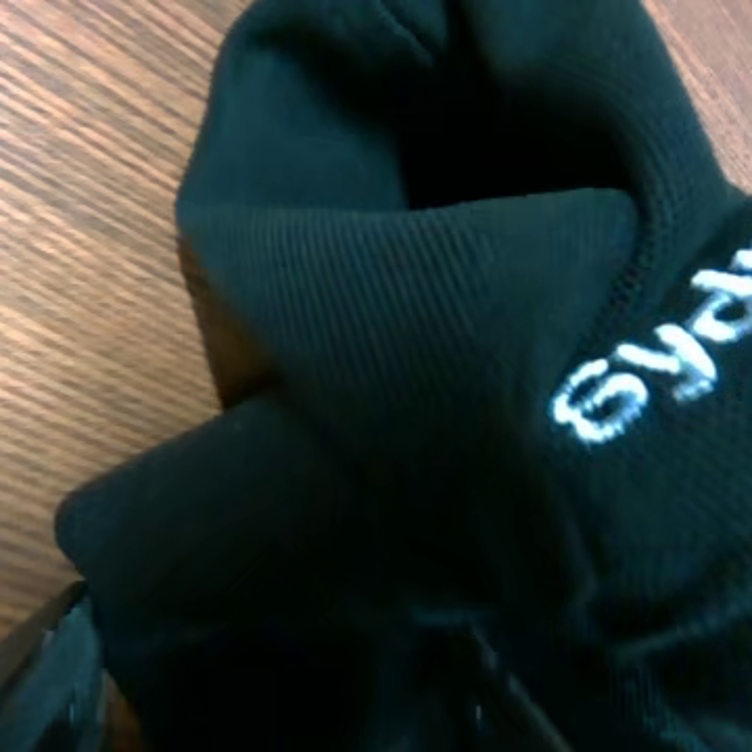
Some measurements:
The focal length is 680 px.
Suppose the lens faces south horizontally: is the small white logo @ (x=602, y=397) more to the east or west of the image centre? west
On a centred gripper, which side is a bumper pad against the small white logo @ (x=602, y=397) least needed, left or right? left
